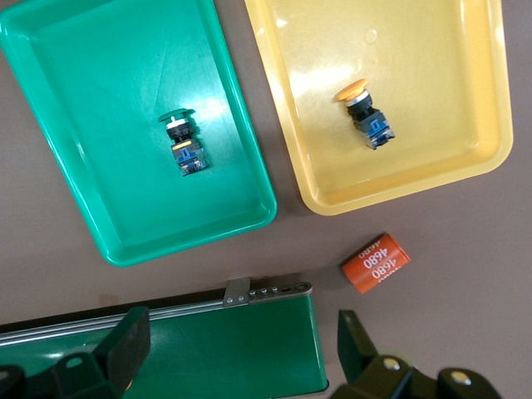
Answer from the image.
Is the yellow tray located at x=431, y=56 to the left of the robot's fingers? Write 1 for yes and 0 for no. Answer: 0
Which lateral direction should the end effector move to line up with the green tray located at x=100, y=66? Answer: left
